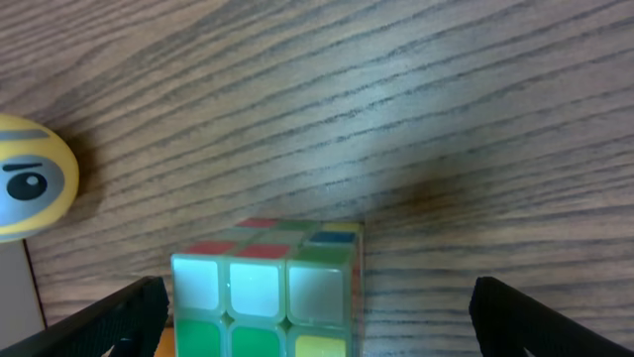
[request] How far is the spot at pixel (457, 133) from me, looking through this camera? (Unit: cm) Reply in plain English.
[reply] Looking through the camera, the spot at pixel (457, 133) is about 12.8 cm away.
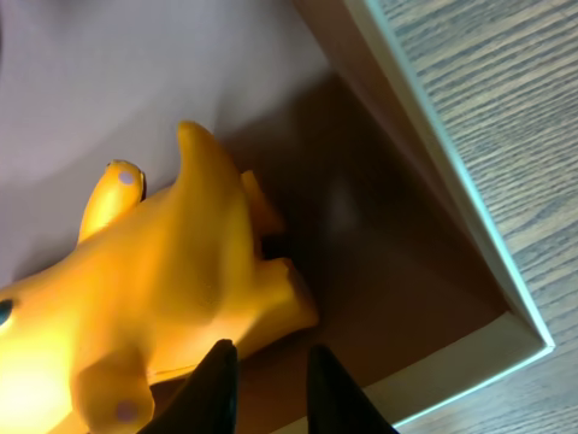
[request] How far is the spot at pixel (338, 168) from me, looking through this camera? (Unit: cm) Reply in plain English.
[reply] Looking through the camera, the spot at pixel (338, 168) is about 16.3 cm away.
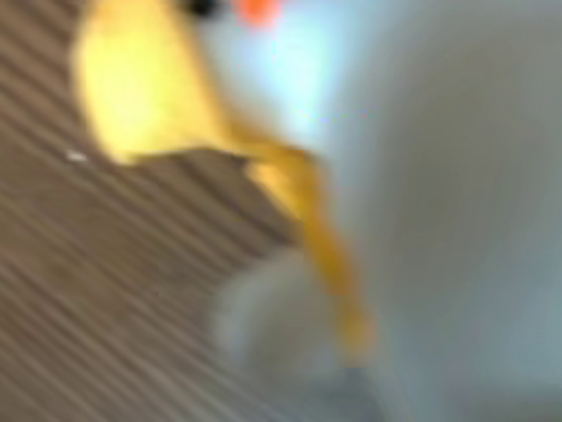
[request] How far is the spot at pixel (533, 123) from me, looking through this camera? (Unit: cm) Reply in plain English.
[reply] Looking through the camera, the spot at pixel (533, 123) is about 10.0 cm away.
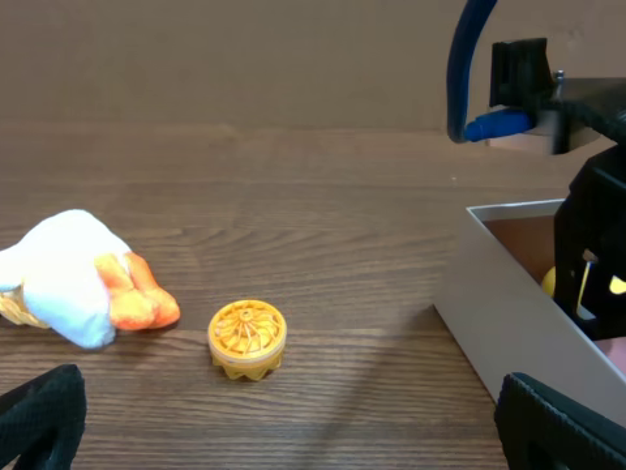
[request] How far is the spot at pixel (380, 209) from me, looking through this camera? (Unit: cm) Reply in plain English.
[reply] Looking through the camera, the spot at pixel (380, 209) is about 44.6 cm away.
